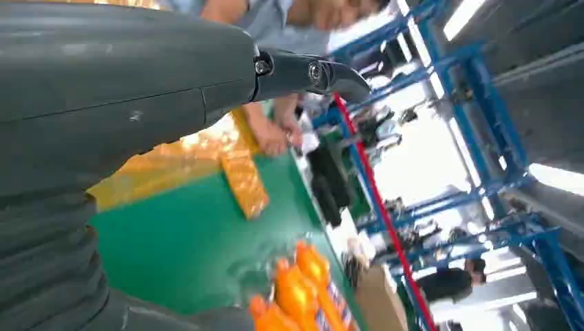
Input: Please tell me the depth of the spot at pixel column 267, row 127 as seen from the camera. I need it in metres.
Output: 0.761 m
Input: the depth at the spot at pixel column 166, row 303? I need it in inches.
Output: 12.7 in
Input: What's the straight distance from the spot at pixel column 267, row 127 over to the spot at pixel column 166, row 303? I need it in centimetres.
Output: 51.1 cm
